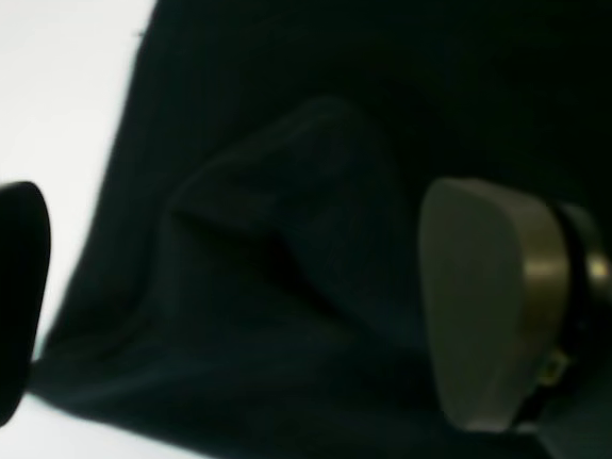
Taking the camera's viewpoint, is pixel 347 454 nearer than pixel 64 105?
Yes

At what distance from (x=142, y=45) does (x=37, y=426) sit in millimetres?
178

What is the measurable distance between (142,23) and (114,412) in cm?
19.1

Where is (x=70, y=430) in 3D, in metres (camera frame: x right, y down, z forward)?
(-0.084, 0.072, 0.196)

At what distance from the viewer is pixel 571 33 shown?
0.777ft

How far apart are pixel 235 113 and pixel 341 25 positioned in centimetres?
6.0

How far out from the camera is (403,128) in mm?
227

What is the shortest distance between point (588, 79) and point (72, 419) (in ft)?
0.741

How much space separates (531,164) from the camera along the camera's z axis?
21.5 centimetres

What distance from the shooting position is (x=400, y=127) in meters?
0.227

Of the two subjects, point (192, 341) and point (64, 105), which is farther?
point (64, 105)

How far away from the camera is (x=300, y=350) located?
0.192 m

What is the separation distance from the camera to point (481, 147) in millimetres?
221

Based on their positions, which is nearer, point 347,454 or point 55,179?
point 347,454

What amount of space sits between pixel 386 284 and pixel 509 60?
0.348 feet

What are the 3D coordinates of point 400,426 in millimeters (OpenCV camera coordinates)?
(29, 61, 180)

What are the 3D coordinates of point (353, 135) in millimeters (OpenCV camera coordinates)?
(17, -35, 222)

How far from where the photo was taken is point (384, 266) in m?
0.198

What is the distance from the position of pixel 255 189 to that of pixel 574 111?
11.9 centimetres

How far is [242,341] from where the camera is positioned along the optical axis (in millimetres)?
194

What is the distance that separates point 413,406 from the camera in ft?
0.598
